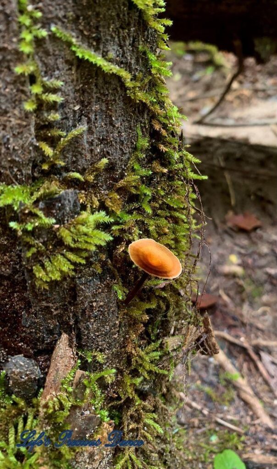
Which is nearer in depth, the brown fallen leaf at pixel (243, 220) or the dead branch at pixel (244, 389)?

the dead branch

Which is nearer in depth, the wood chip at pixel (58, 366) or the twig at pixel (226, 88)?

the wood chip

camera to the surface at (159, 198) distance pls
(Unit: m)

0.263 m

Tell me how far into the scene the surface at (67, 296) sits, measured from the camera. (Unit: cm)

23.9 cm

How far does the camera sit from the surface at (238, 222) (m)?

0.599 m

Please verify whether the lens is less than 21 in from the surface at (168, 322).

yes

